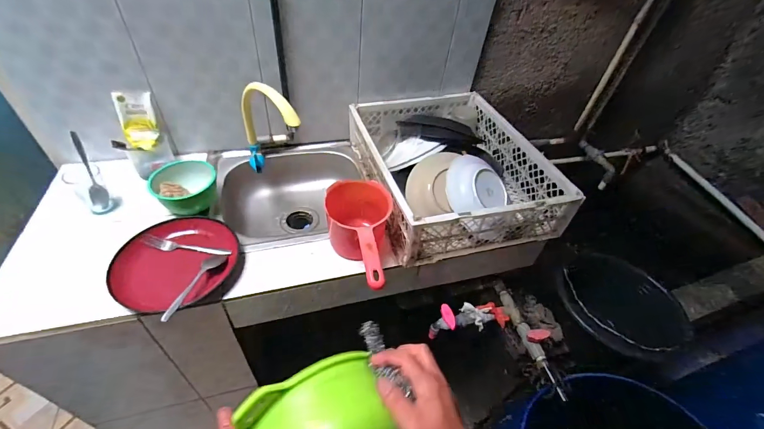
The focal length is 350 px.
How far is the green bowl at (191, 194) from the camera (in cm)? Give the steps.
Opposite edges: (146, 186), (216, 186)
True size: about 16.1 cm
Size in the image = 216 - 146 = 70 px
Depth = focal length * true size / size in the image = 350 * 16.1 / 70 = 80.5 cm
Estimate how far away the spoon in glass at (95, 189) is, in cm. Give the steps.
Opposite edges: (76, 132), (101, 212)
True size: about 17.8 cm
Size in the image = sqrt((101 - 76)^2 + (212 - 132)^2) = 84 px
Depth = focal length * true size / size in the image = 350 * 17.8 / 84 = 74.2 cm
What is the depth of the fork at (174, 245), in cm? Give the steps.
Opposite edges: (142, 237), (230, 255)
True size: about 18.3 cm
Size in the image = sqrt((230 - 142)^2 + (255 - 237)^2) = 90 px
Depth = focal length * true size / size in the image = 350 * 18.3 / 90 = 71.2 cm
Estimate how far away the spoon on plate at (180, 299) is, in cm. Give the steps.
Opposite edges: (225, 255), (160, 320)
True size: about 16.8 cm
Size in the image = sqrt((225 - 160)^2 + (320 - 255)^2) = 92 px
Depth = focal length * true size / size in the image = 350 * 16.8 / 92 = 63.9 cm
